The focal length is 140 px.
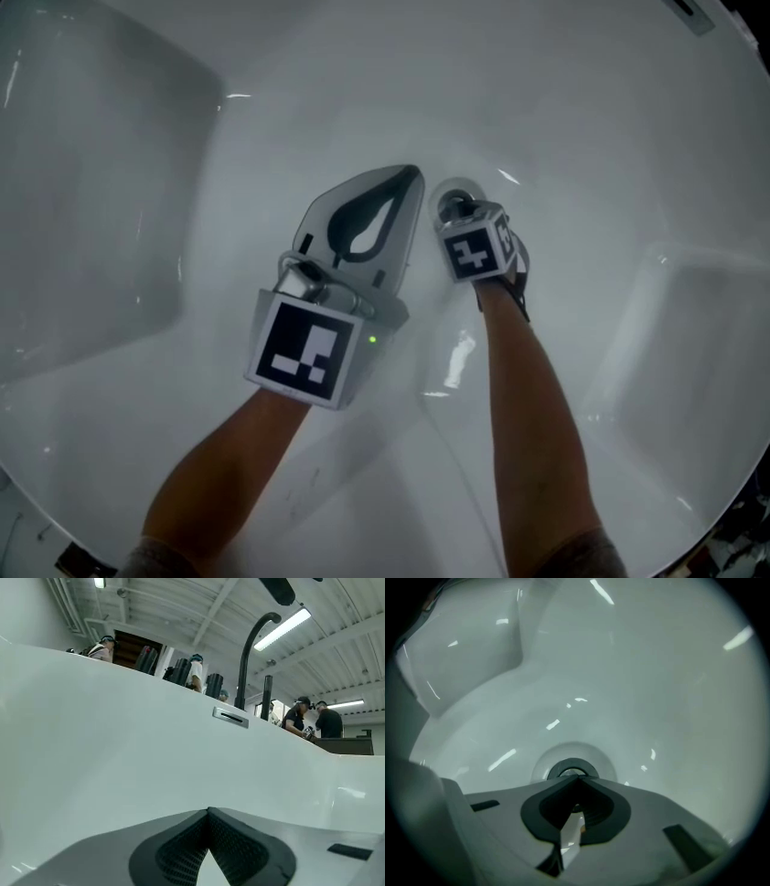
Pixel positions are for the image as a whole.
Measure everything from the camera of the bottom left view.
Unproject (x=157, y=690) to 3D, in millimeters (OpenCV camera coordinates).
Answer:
(-76, -91, 294)

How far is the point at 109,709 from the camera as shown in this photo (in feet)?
0.850

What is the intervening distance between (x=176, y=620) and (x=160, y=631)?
440 millimetres

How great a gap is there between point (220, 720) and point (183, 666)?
6.54 inches

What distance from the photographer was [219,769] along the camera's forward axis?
31.2 cm

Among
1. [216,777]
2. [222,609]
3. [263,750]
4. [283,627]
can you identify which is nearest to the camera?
[216,777]

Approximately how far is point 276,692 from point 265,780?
432.0 centimetres

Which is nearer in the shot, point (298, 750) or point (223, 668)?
point (298, 750)

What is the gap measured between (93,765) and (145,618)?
11.492ft

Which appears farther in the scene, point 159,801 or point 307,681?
point 307,681

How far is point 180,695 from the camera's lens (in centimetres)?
30.8

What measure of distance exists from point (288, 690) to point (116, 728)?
15.462ft

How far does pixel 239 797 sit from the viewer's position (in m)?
0.319

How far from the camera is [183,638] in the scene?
2821 millimetres

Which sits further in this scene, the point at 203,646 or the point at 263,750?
the point at 203,646

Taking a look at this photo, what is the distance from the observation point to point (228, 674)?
3565mm

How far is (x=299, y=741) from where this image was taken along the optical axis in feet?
1.371

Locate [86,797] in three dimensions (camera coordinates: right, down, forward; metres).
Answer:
(-0.211, 0.123, 0.224)

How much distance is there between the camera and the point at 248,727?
352mm

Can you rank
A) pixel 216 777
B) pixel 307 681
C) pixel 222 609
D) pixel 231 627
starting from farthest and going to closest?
1. pixel 307 681
2. pixel 231 627
3. pixel 222 609
4. pixel 216 777

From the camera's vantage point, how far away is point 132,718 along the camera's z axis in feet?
0.890

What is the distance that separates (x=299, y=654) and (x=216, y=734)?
3.153 metres

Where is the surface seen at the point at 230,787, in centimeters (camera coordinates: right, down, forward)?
(9.3, 13.8, 31.5)
